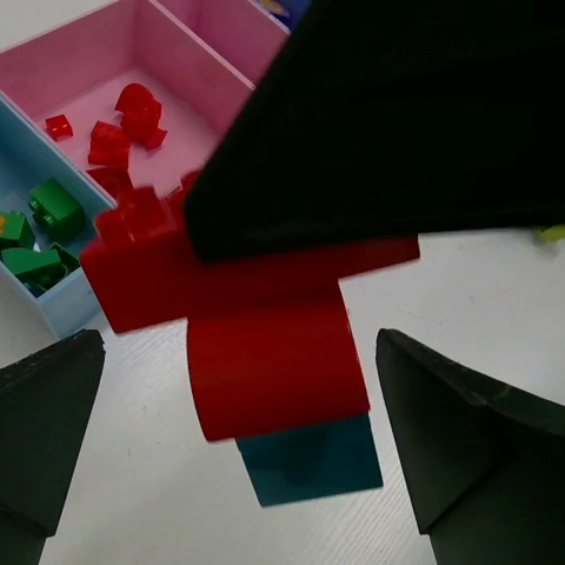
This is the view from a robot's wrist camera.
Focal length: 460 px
For my lab report, what is the width of the small red lego at x=139, y=106?
A) 6.8 cm B) 13.7 cm C) 1.7 cm D) 3.4 cm
Answer:
D
Any idea how far the small red lego at x=139, y=106 is from the narrower pink bin at x=71, y=71?
A) 3.3 cm B) 12.0 cm C) 6.3 cm
Answer:
C
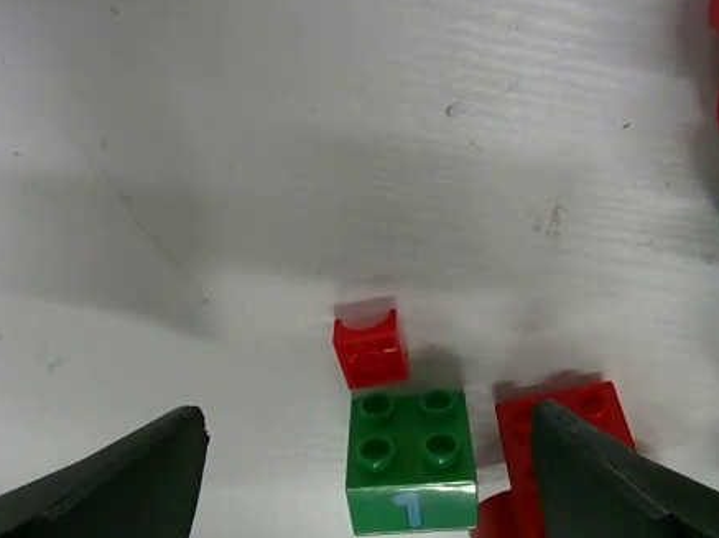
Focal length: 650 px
For my lab report, what is the width of the green lego at x=410, y=458?
A) 11.4 cm B) 5.9 cm C) 22.0 cm D) 3.0 cm
Answer:
D
Any idea how far the green lego at x=410, y=458 is from the small red lego at x=374, y=359?
A) 0.8 cm B) 0.4 cm C) 2.6 cm D) 1.4 cm
Answer:
C
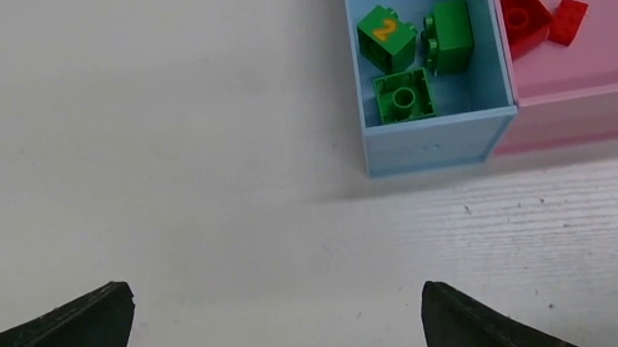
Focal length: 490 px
For my lab report, what is the width of the green brick at x=386, y=39?
A) 0.4 cm B) 3.9 cm C) 1.8 cm D) 0.8 cm
Answer:
B
Any idea how far the green brick at x=386, y=39 is from the wide pink bin at x=614, y=85?
A) 20.3 cm B) 12.4 cm C) 54.0 cm D) 33.1 cm
Answer:
B
